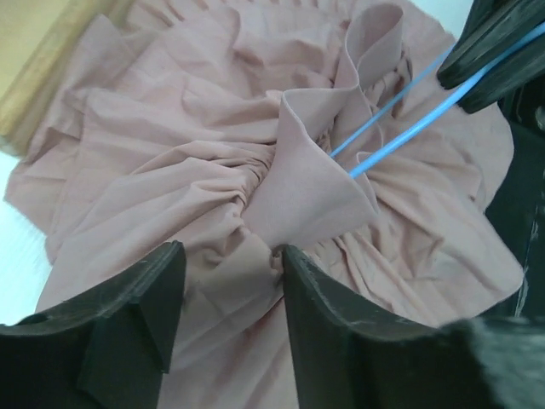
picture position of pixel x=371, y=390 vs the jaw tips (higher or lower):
lower
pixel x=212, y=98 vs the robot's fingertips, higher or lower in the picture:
higher
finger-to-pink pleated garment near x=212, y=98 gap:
177 mm
